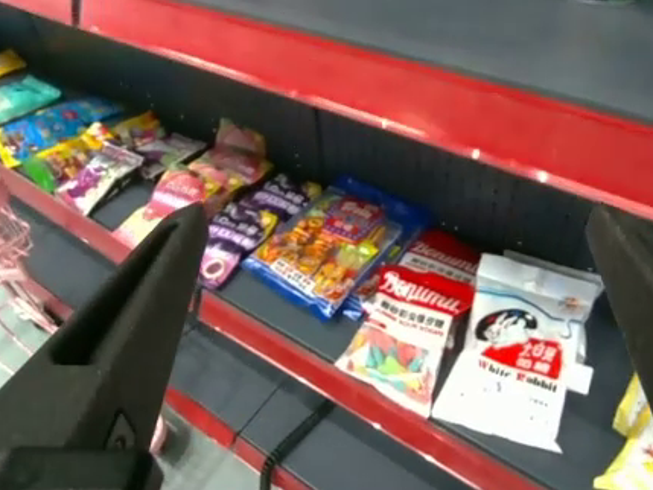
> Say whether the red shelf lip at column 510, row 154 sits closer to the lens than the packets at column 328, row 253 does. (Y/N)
Y.
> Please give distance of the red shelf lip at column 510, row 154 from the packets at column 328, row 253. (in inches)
18.3 inches.
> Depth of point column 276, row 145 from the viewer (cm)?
90.8 centimeters.
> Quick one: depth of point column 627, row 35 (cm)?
30.2 centimeters.
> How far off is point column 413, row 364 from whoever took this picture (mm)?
593 millimeters.
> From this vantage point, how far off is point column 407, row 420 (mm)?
572 millimeters.
